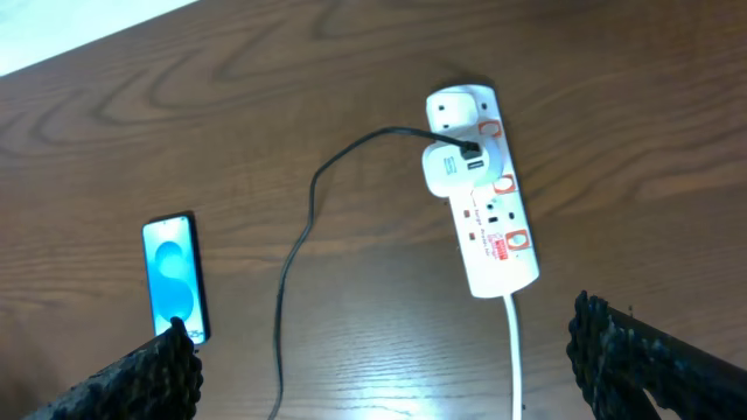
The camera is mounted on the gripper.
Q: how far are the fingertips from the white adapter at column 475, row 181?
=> 26.2 centimetres
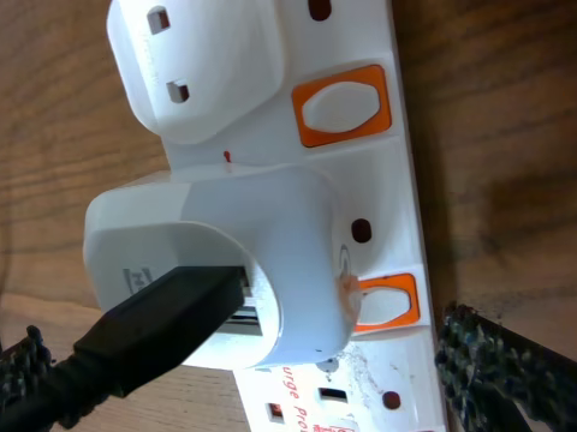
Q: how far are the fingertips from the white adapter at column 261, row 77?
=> 6.8 centimetres
